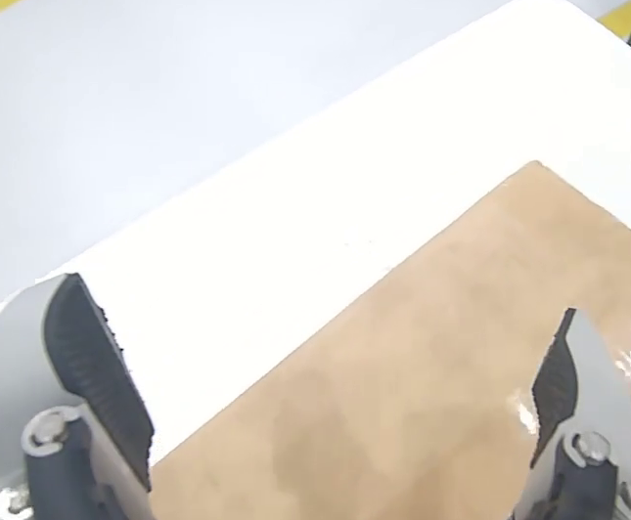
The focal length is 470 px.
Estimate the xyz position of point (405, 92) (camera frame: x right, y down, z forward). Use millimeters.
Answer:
(97, -180, 511)

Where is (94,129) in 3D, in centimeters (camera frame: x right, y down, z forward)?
(-69.1, -40.7, 149.6)

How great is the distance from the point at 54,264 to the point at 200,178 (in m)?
0.46

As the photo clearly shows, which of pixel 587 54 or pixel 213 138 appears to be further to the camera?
pixel 213 138

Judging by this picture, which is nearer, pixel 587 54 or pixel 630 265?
pixel 630 265

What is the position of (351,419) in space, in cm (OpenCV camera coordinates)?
(1.7, 7.6, 21.7)

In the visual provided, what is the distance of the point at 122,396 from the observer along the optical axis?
10.5 centimetres

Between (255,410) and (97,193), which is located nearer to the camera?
(255,410)

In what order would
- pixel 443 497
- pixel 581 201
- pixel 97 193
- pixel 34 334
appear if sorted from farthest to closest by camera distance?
pixel 97 193
pixel 581 201
pixel 443 497
pixel 34 334

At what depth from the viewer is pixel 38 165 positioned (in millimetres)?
1456

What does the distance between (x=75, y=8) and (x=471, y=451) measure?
2135 mm

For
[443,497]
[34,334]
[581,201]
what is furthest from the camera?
[581,201]

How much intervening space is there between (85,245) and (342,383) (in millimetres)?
1248

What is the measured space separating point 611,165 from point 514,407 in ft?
1.12

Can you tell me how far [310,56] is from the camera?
1.52 meters

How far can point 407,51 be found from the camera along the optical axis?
147.4 centimetres

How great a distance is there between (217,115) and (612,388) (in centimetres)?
148.0

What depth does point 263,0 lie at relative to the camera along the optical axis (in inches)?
66.11

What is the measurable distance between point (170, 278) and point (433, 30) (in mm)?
1383

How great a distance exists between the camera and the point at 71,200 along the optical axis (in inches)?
54.03

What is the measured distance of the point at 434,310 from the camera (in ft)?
0.76

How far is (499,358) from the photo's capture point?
0.22m

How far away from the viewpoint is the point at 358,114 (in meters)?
0.51
